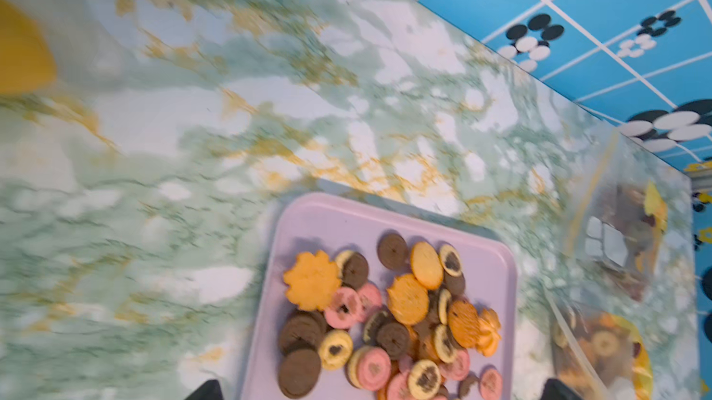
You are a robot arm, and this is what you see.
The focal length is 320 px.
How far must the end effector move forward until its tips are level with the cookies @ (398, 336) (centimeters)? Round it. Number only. 14
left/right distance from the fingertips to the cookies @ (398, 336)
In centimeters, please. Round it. right: 2
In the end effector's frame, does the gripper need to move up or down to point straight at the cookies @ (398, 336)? down
